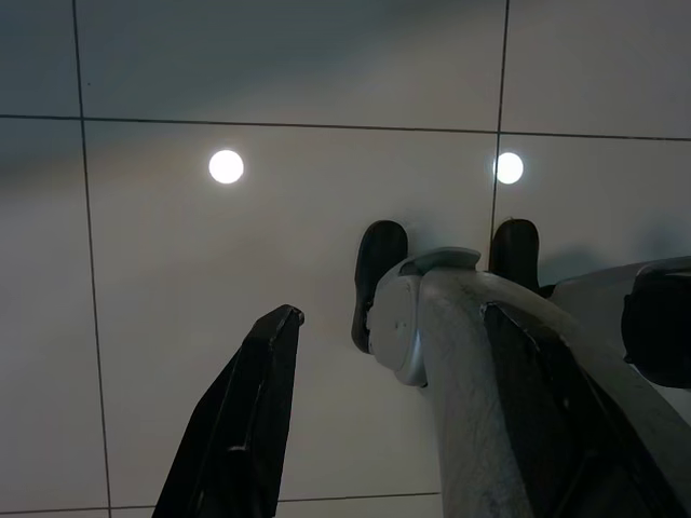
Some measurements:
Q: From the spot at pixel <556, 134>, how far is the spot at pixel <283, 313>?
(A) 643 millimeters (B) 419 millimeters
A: (A) 643 millimeters
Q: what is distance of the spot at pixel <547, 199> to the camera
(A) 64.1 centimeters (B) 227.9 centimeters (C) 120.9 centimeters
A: (A) 64.1 centimeters
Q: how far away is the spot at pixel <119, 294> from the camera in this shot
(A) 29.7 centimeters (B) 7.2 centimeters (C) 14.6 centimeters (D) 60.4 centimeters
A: (D) 60.4 centimeters
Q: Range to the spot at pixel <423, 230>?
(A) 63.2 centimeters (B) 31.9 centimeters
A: (A) 63.2 centimeters
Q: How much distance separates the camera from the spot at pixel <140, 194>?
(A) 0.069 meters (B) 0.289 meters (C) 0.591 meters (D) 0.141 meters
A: (C) 0.591 meters
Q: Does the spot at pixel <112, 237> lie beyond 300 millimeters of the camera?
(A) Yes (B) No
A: (A) Yes
